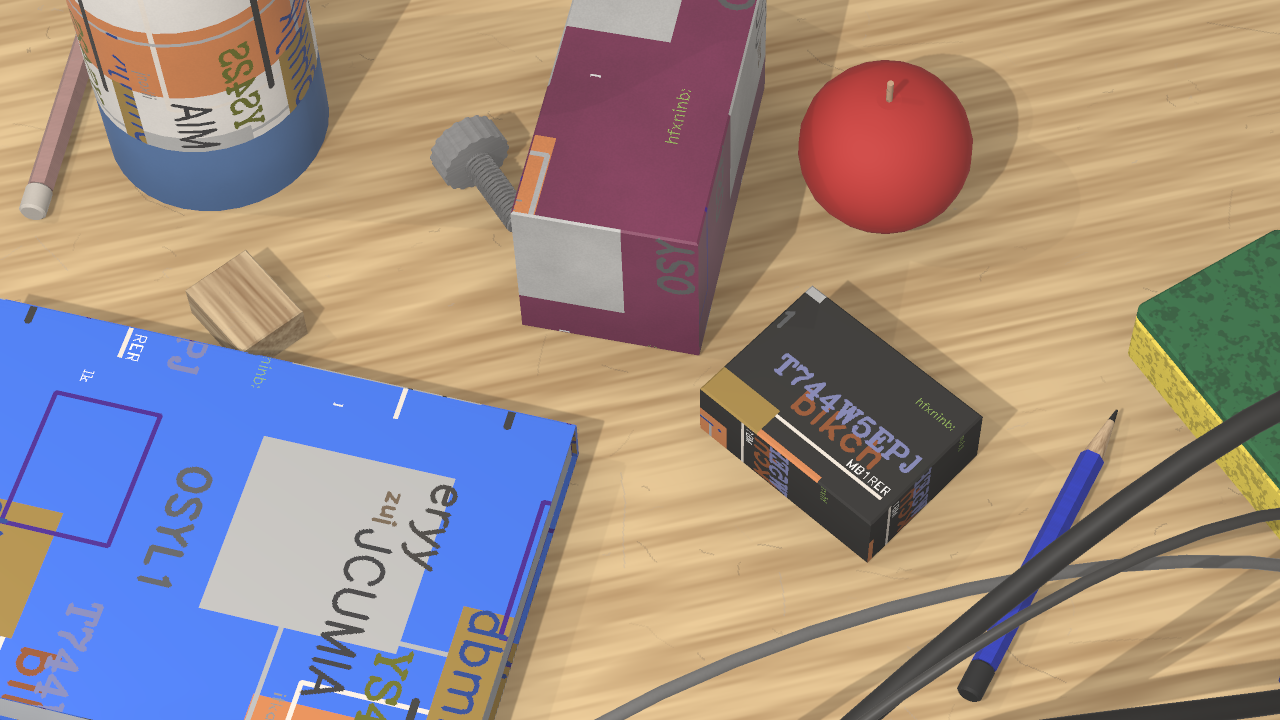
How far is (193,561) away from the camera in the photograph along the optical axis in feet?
3.437

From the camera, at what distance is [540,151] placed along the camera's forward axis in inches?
42.12

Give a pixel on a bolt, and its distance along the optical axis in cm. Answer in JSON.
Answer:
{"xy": [476, 162], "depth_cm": 113.9}

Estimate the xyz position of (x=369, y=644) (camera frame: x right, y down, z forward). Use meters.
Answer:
(-0.094, 0.099, 1.029)

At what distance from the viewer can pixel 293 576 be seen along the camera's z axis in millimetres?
1044

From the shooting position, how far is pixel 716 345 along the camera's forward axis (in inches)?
43.91

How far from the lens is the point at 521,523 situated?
105.3 centimetres

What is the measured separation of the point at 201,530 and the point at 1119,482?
334 mm

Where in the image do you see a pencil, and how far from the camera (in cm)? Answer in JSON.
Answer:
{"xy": [1048, 532], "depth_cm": 106.1}

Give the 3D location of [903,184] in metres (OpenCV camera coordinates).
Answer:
(0.098, -0.065, 1.095)

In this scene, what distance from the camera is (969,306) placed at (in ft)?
3.681

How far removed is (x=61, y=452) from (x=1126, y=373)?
0.395 metres

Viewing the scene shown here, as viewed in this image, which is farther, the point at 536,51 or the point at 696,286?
the point at 536,51

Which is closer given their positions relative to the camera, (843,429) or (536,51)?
(843,429)

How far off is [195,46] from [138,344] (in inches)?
4.52

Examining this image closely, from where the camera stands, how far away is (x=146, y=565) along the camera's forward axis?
3.436 feet

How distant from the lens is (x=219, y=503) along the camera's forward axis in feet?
3.476

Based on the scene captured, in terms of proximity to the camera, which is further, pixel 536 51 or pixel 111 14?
pixel 536 51

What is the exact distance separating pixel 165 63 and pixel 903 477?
12.04 inches
